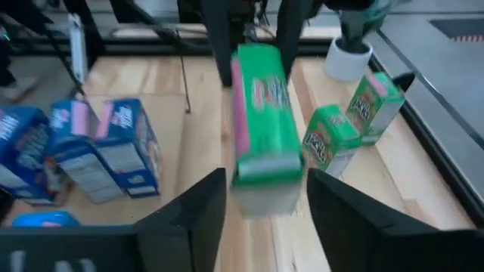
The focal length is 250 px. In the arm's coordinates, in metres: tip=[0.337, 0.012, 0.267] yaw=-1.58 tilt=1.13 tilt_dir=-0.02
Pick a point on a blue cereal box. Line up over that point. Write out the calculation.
Blue cereal box: pixel (126, 143)
Going straight down, the gripper lands at: (268, 179)
Error right in the image: about -0.135 m
Error up in the image: about 0.114 m
Image right, in the arm's axes = (cos(yaw), sin(yaw)) = (cos(-1.58), sin(-1.58)) = (-0.009, -1.000)
Image up, in the arm's axes = (-sin(yaw), cos(yaw)) = (1.000, -0.009)
Move = error right * image right + error up * image up = -0.135 * (-0.009, -1.000) + 0.114 * (1.000, -0.009) = (0.115, 0.134) m
Goal = tip + move = (0.337, 0.012) + (0.115, 0.134) = (0.452, 0.146) m
Distance to move = sqrt(0.115^2 + 0.134^2) = 0.177 m
Lined up to begin with (within 0.02 m)? 0.177 >= 0.02, so no
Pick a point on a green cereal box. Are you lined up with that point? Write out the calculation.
Green cereal box: pixel (331, 142)
Going straight down, the gripper lands at: (268, 179)
Error right in the image: about 0.115 m
Error up in the image: about 0.176 m
Image right, in the arm's axes = (cos(yaw), sin(yaw)) = (cos(-1.58), sin(-1.58)) = (-0.009, -1.000)
Image up, in the arm's axes = (-sin(yaw), cos(yaw)) = (1.000, -0.009)
Move = error right * image right + error up * image up = 0.115 * (-0.009, -1.000) + 0.176 * (1.000, -0.009) = (0.175, -0.117) m
Goal = tip + move = (0.337, 0.012) + (0.175, -0.117) = (0.512, -0.105) m
Distance to move = sqrt(0.175^2 + (-0.117)^2) = 0.211 m
Lined up (within 0.02 m)? 0.211 >= 0.02, so no
